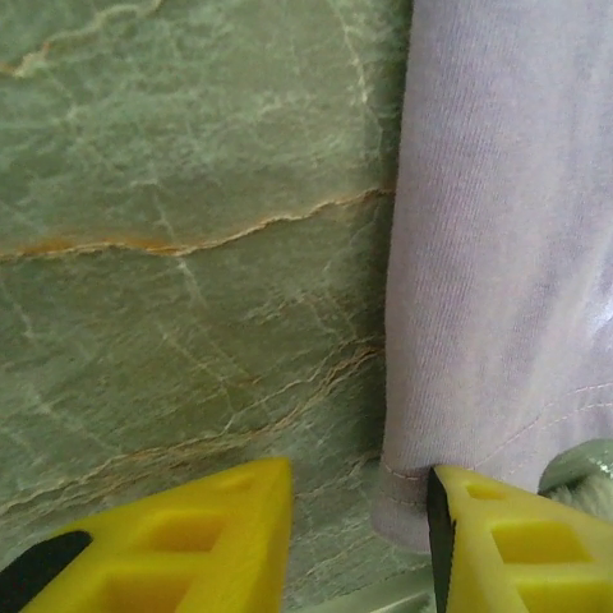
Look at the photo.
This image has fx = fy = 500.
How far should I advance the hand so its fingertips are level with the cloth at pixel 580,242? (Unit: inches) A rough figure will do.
1 in.
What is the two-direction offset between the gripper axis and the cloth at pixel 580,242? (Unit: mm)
44 mm right, 40 mm up.
